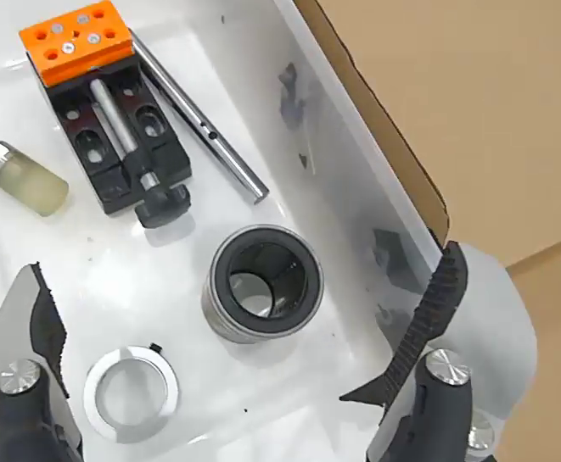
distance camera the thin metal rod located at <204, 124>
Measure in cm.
26.9 cm.

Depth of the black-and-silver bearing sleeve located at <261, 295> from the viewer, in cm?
24.2 cm.

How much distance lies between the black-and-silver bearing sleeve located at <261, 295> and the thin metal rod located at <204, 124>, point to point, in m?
0.117 m.

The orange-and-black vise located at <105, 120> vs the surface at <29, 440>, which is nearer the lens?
The surface at <29, 440>.

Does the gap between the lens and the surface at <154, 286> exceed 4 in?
Yes.

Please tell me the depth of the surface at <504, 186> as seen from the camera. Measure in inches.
9.3 in.

